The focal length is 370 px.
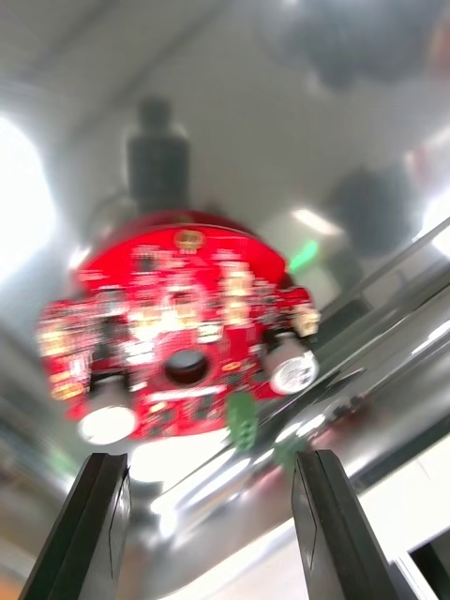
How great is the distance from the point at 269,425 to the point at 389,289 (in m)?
0.07

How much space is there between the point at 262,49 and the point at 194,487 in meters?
0.17

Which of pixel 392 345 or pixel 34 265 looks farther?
pixel 392 345

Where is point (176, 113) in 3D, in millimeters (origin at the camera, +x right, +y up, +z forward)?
(-12, 54, 113)

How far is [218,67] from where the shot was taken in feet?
0.36

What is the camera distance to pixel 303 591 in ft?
0.69

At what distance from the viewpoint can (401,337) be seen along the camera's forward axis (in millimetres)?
153

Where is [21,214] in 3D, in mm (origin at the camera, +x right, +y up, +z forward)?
(-62, 24, 116)

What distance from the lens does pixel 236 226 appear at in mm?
127

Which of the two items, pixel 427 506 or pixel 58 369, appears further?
pixel 427 506

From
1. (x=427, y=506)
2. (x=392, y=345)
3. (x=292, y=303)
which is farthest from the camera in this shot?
(x=427, y=506)

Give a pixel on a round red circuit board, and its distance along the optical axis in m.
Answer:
(178,346), 0.127 m

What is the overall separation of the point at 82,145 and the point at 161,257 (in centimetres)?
4.2

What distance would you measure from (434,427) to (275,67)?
0.14 m

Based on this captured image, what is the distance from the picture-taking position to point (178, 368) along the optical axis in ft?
0.45

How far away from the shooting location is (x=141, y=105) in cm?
11.1

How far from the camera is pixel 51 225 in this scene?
0.390ft

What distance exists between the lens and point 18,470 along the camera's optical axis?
0.490 feet
